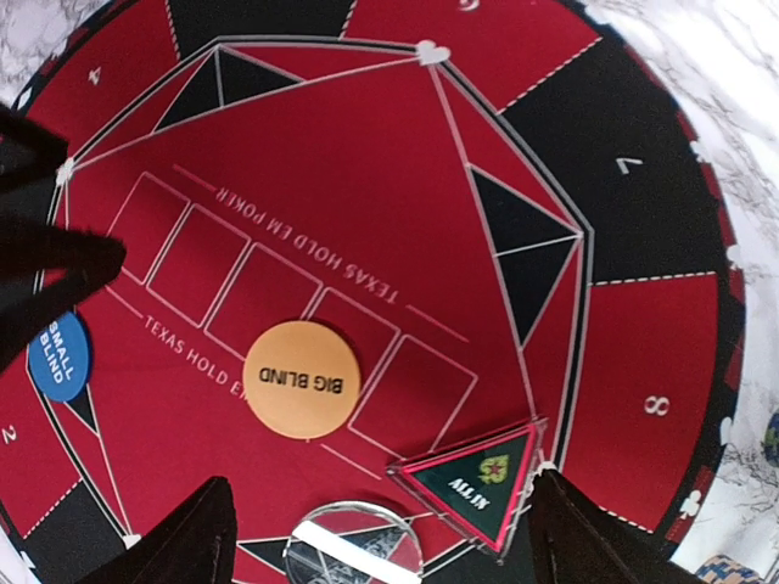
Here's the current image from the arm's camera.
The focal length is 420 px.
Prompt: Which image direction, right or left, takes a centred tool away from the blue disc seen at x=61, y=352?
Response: right

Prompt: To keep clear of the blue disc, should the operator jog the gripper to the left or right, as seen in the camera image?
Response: right

